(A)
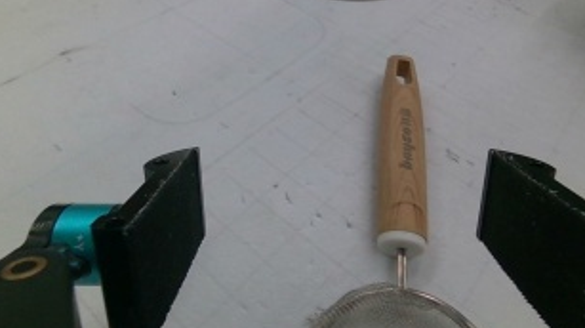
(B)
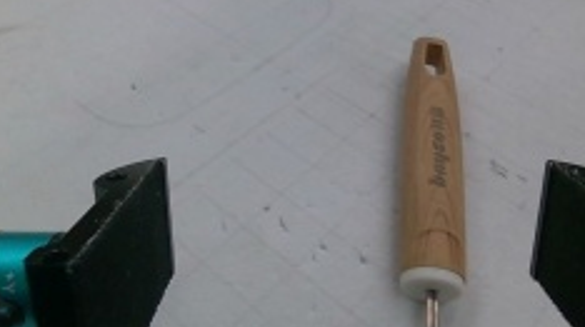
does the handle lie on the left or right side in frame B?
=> right
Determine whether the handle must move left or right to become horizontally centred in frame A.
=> left
